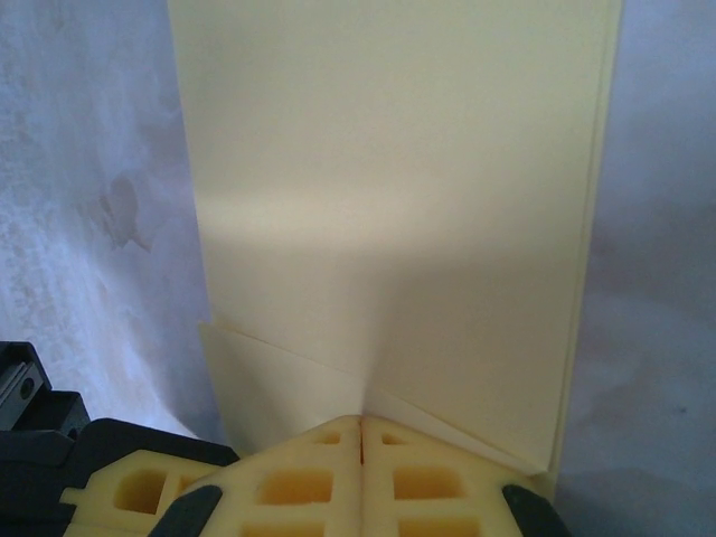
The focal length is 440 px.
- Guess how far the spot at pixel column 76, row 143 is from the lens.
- Estimated at 7.3 in.
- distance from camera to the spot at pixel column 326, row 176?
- About 3.4 in.
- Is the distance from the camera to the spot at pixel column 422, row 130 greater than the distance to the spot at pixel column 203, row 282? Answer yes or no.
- no
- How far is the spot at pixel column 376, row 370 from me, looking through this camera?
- It's about 3.5 in away.
